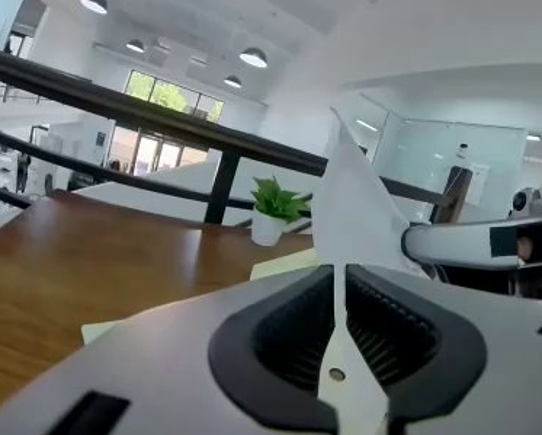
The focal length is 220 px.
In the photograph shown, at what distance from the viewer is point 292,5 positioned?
8.964ft

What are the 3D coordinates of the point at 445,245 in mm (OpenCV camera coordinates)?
(105, 23, 111)

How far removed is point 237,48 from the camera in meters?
4.542

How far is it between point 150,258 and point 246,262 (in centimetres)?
20.8

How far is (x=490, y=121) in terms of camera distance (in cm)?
217.9

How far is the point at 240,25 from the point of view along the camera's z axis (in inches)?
143.94

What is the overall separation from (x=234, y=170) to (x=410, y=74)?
2353mm

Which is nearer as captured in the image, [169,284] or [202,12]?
[169,284]

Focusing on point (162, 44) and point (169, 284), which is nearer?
point (169, 284)

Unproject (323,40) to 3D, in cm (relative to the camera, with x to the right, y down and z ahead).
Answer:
(84.4, -348.5, 336.8)

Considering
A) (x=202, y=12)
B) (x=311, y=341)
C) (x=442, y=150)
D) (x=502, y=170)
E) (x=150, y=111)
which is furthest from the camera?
(x=202, y=12)

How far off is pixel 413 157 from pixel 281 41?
3854 millimetres

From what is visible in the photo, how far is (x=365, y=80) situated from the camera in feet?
7.842

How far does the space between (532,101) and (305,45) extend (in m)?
4.421

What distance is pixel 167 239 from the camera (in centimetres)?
54.0

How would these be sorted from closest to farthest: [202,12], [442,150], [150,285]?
[150,285]
[442,150]
[202,12]

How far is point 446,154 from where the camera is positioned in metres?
2.869

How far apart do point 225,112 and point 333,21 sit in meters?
3.696

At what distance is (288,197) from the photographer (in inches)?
23.84

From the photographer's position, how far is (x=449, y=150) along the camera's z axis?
110.86 inches

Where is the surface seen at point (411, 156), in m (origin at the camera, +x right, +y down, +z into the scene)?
(2.679, -1.101, 3.515)

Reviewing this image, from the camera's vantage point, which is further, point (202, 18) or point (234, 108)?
point (234, 108)

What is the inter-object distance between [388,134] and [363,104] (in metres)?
0.882
